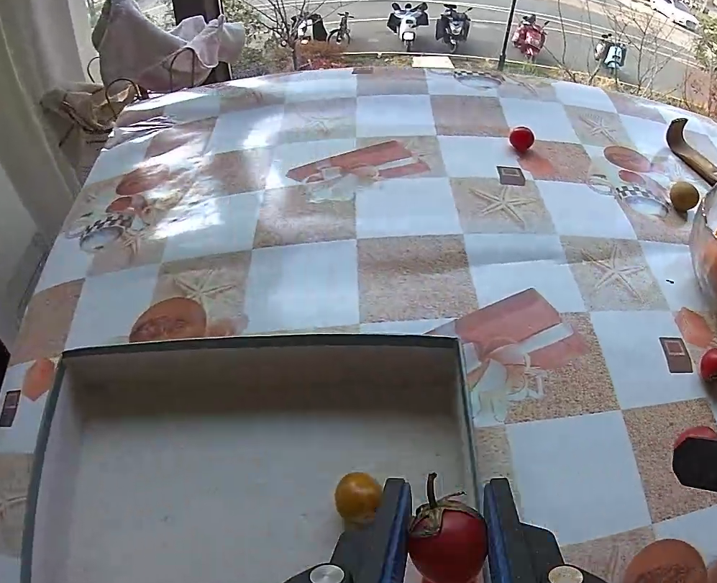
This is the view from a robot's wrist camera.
Estimate the distance between the camera and point 137,444.
20.2 cm.
Looking at this photo, what's the depth of point 307,405?
20.8 cm.
Range to point 96,453?
20.0 cm.
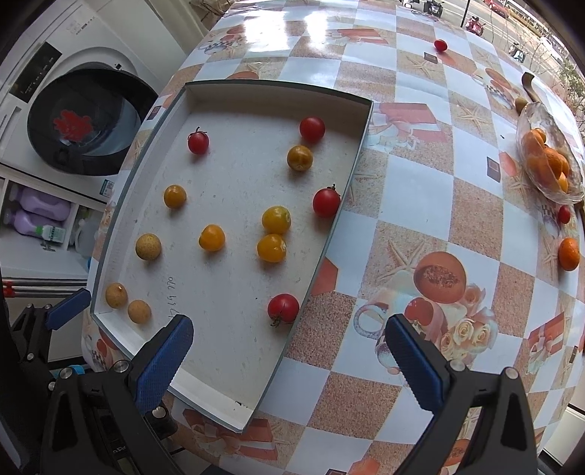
Estimate the distance between the camera and point 143,104.
42.1 cm.
Looking at this photo, what's the depth of point 173,86?
25.9 cm.
Range to point 411,192?
17.5 cm.
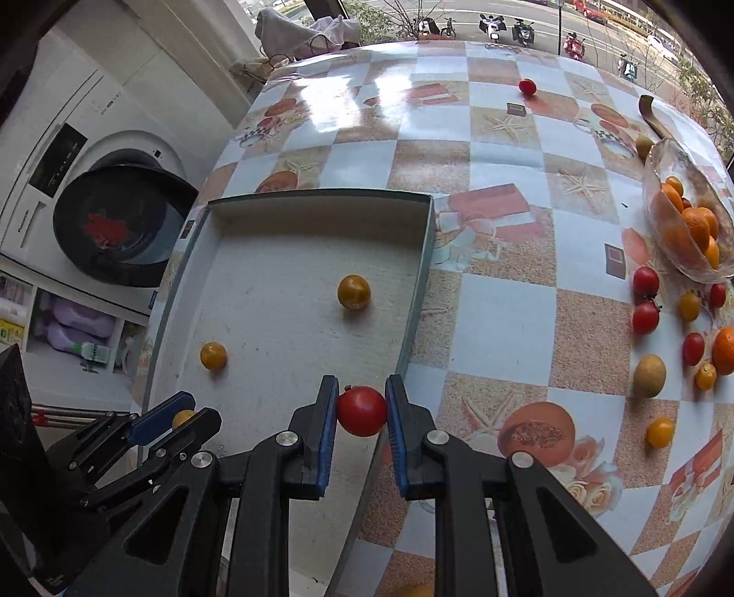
Estimate the distance between the camera and point 527,398.
14.2 cm.
Looking at this photo, what's the depth of point 597,391?
12.6 cm.
Range to point 146,185?
39.7 cm.
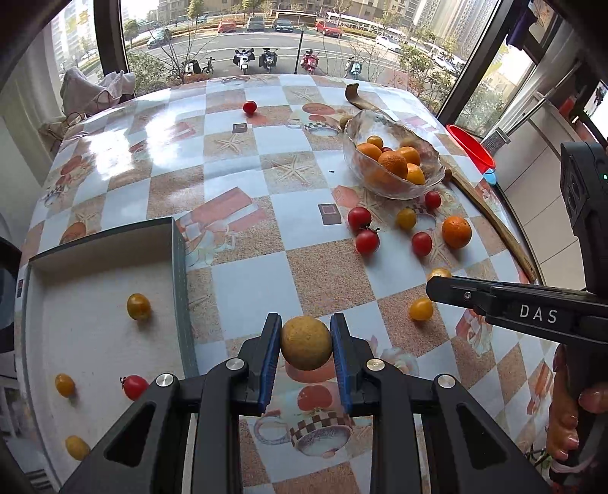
Estimate the distance between the camera and point 124,296.
16.0 cm.
Looking at this photo, what's the depth of point 329,242?
21.7 cm.
Range to point 237,155?
24.8 cm.
